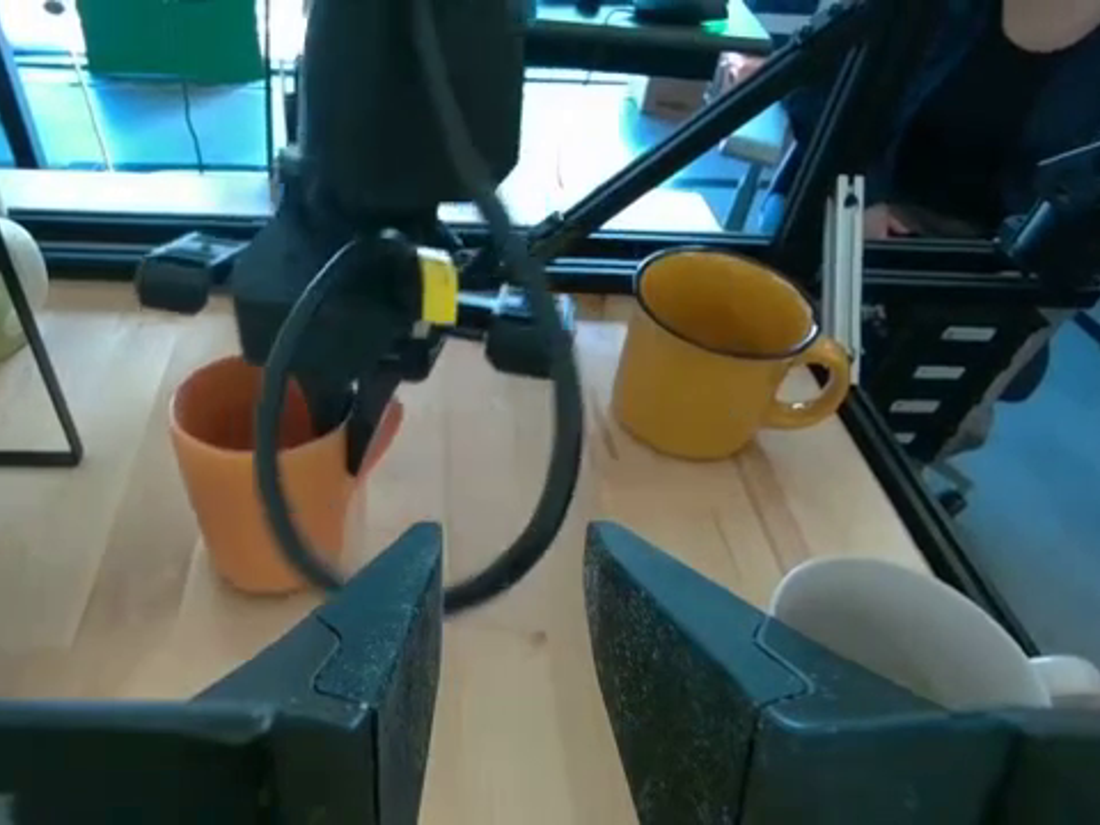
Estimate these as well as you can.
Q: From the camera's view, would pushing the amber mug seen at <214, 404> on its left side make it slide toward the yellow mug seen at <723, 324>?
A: yes
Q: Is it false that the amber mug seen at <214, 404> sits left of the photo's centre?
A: no
